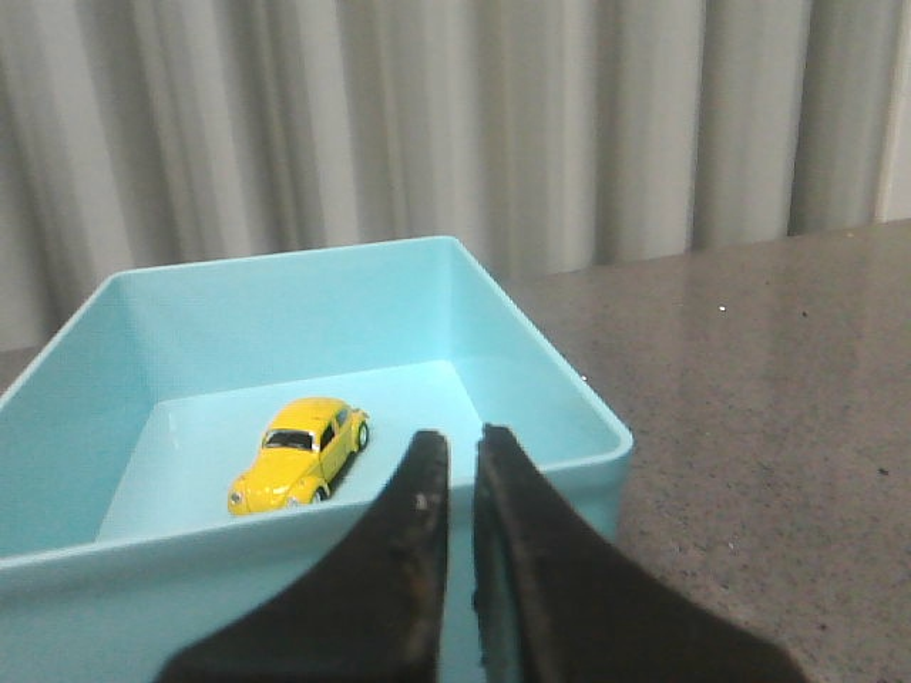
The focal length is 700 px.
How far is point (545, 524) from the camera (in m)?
0.08
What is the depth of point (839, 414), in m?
0.45
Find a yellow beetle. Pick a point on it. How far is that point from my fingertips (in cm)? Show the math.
Where the fingertips would meet: pixel (453, 512), depth ~ 11.6 cm
Yellow beetle: pixel (299, 453), depth ~ 37.2 cm
Ahead = object depth - fingertip depth = 37.2 - 11.6 = 25.6 cm
Right of the fingertips ~ -8.3 cm
Down from the fingertips ~ 4.1 cm
Straight-line distance = sqrt(ahead**2 + right**2 + down**2) = sqrt(25.6**2 + (-8.3)**2 + 4.1**2) = 27.2 cm
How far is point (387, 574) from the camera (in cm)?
6.9
